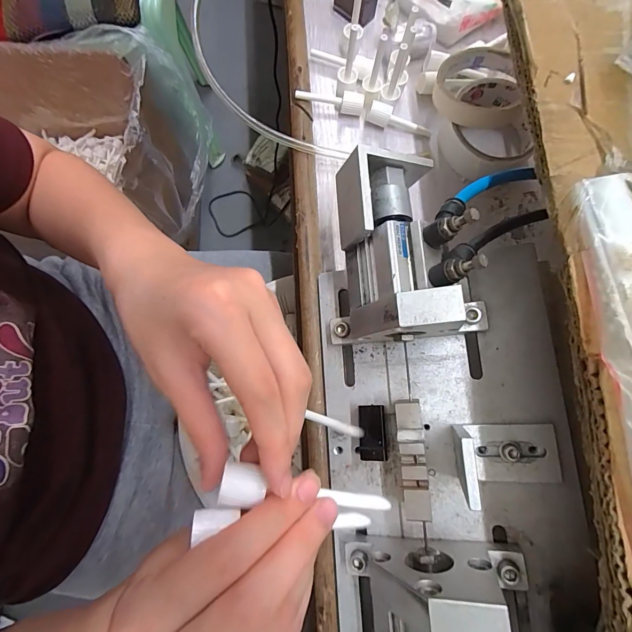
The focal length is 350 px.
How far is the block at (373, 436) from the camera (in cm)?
23.9
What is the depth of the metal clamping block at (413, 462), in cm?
21.8
